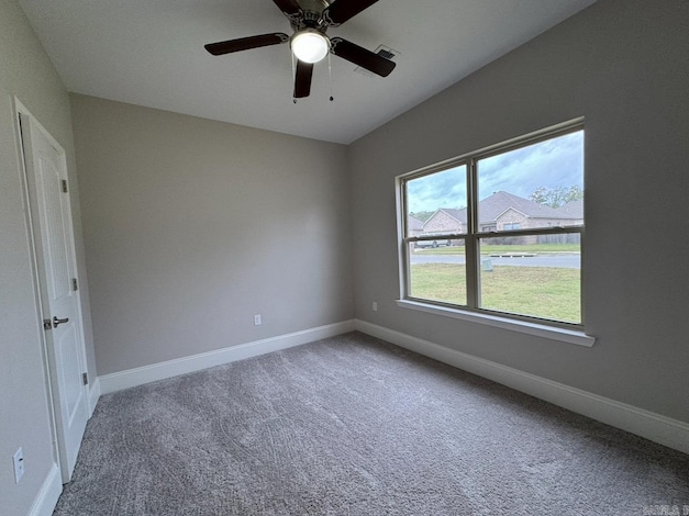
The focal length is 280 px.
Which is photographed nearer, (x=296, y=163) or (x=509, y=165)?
(x=509, y=165)

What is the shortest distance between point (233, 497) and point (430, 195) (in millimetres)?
3028

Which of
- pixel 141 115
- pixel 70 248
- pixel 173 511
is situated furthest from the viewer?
pixel 141 115

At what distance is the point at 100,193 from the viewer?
8.57 feet

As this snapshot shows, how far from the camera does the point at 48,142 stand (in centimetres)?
190

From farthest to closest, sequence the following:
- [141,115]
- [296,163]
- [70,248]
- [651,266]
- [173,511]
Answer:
[296,163] → [141,115] → [70,248] → [651,266] → [173,511]

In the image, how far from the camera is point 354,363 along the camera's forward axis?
3021 millimetres

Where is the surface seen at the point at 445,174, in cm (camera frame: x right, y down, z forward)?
(108, -89, 296)

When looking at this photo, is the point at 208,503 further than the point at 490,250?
No

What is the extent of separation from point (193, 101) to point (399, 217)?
2.50 metres

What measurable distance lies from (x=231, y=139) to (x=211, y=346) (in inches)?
93.1

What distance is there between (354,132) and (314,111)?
2.63 feet

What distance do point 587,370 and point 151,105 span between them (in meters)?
4.38

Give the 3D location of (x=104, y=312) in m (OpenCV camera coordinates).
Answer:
(-2.24, 0.51, 2.63)

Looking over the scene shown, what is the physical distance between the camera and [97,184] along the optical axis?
2600 millimetres

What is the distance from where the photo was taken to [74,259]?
2.22 m

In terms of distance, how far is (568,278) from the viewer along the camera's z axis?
210 cm

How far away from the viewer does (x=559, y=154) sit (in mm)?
2096

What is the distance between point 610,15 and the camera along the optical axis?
1.74m

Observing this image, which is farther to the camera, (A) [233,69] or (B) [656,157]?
(A) [233,69]

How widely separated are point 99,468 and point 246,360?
5.21 feet

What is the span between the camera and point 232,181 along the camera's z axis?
10.6 ft

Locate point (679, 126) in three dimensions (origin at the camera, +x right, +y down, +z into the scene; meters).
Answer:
(1.87, -0.73, 1.54)
